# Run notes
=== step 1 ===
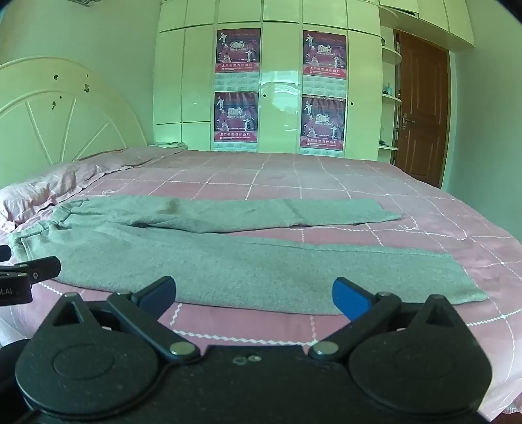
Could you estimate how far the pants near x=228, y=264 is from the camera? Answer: I'd say 0.33 m.
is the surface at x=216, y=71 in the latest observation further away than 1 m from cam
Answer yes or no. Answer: Yes
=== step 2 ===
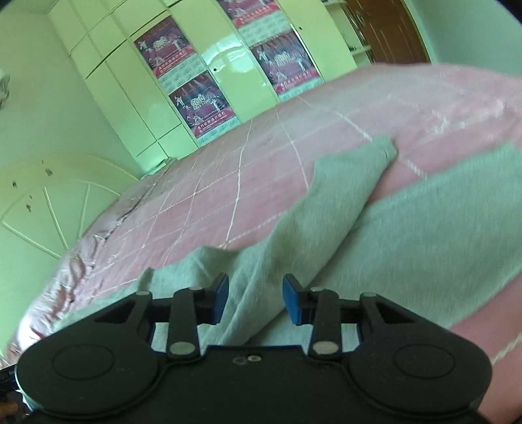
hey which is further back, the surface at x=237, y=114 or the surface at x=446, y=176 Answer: My answer is the surface at x=237, y=114.
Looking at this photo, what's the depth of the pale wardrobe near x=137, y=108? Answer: About 1.75 m.
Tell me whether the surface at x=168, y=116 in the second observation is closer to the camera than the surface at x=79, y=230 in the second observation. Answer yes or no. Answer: No
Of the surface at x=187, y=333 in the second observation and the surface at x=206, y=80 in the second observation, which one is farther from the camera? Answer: The surface at x=206, y=80 in the second observation is further.
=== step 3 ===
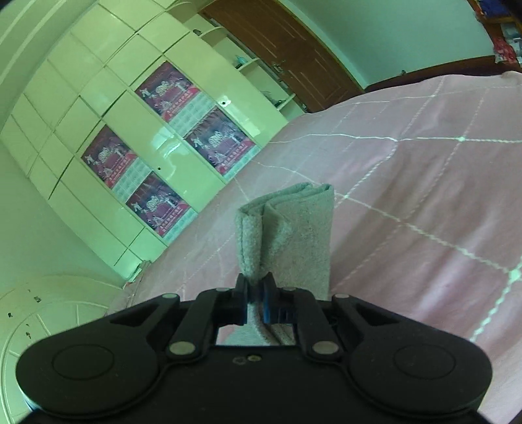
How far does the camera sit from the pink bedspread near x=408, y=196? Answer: The depth is 0.25 m.
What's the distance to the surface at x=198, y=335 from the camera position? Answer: I'd estimate 0.06 m.
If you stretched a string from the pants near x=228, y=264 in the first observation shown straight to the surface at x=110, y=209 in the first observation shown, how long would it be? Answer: It's about 0.38 m.
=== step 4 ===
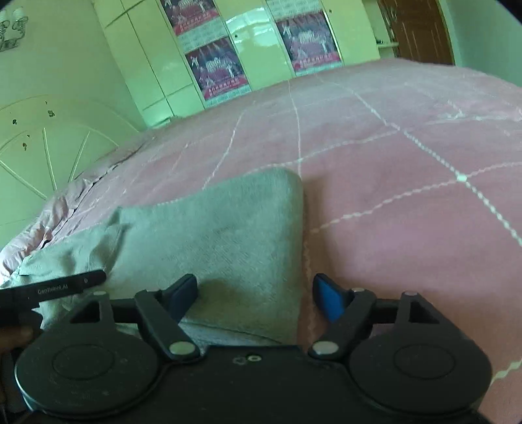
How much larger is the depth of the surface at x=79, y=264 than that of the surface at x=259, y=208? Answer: Just about 0.11 m.
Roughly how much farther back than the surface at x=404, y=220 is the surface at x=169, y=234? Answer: 0.06 m behind.
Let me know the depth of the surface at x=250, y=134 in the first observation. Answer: It's roughly 2.04 m from the lens.
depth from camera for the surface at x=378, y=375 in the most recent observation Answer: Roughly 0.04 m from the viewpoint.
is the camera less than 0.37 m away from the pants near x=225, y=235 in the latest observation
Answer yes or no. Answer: Yes
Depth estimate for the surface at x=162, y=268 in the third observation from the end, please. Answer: I'd estimate 0.38 m.
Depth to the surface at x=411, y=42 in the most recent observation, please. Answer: The surface at x=411, y=42 in the most recent observation sits about 1.53 m away.
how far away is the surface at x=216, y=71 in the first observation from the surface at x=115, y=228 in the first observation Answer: roughly 1.92 m
